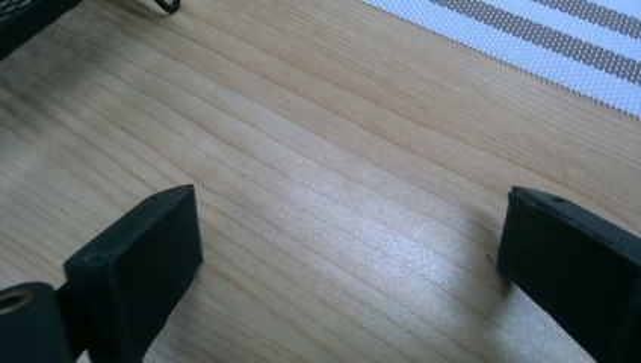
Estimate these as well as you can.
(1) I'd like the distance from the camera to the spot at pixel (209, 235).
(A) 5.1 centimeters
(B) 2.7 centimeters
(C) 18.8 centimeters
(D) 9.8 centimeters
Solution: (D)
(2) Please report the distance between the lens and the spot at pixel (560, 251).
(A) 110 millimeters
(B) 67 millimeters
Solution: (B)
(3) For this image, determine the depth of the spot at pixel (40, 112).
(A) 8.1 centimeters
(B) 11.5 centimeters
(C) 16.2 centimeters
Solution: (B)
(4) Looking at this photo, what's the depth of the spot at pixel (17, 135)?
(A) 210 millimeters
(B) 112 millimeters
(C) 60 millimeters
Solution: (B)
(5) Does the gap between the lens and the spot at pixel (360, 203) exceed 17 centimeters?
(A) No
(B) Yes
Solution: (A)
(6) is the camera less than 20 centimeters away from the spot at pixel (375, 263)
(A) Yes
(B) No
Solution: (A)
